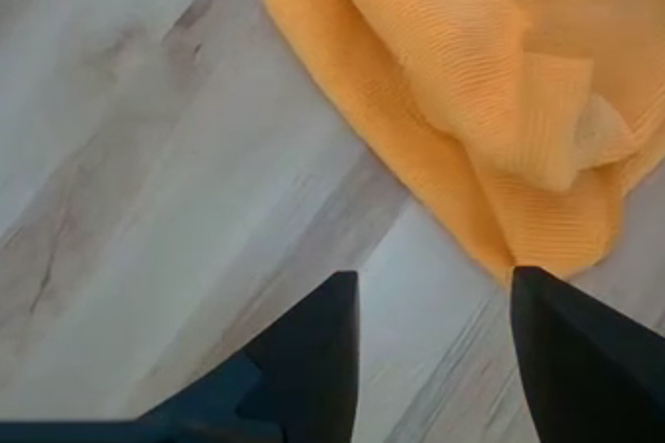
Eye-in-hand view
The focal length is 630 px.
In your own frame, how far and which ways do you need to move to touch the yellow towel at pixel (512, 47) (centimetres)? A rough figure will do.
right: 4, then up: 3, then forward: 12
